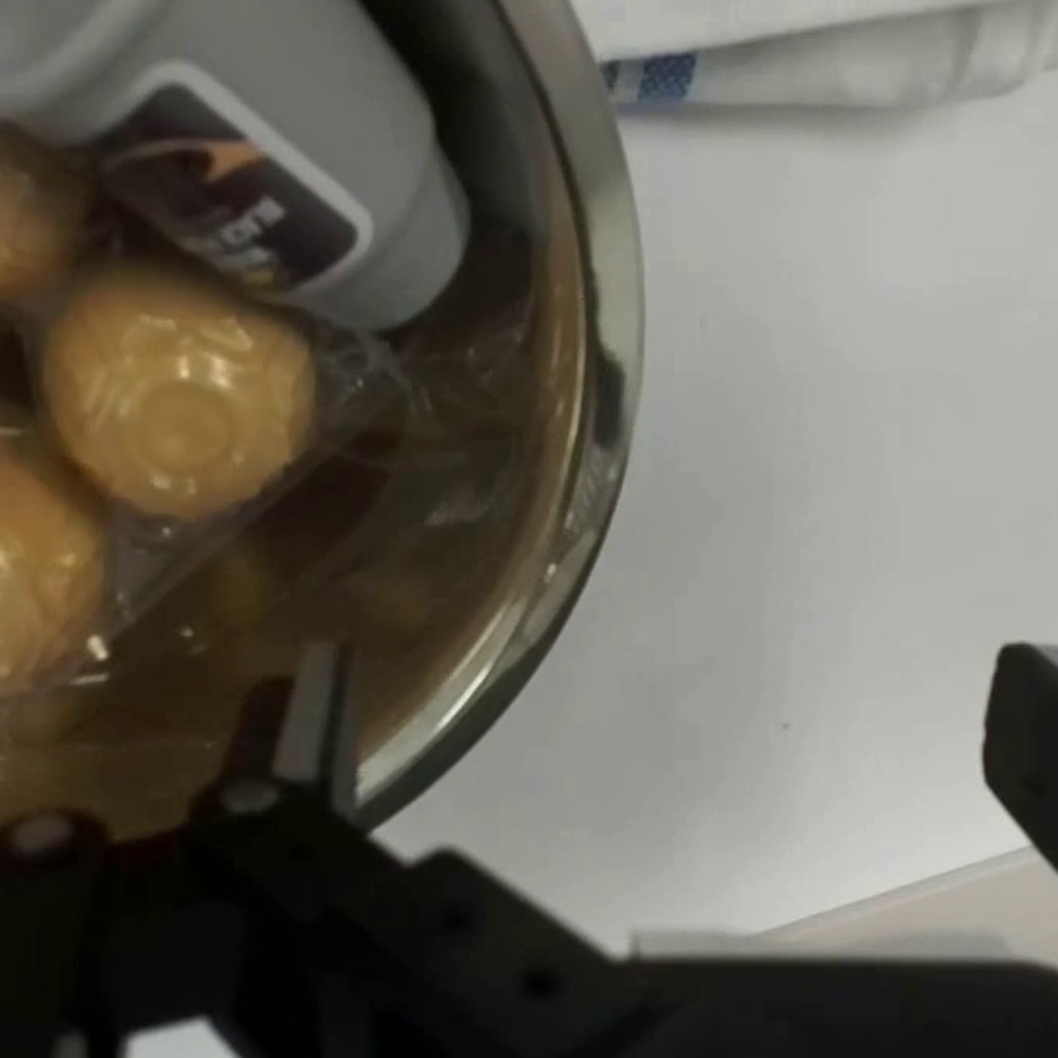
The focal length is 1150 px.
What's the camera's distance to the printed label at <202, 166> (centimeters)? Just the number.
13.0

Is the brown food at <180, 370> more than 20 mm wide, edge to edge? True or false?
True.

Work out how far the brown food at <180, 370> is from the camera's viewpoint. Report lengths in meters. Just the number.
0.153

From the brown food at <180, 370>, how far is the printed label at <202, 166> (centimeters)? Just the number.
3.1

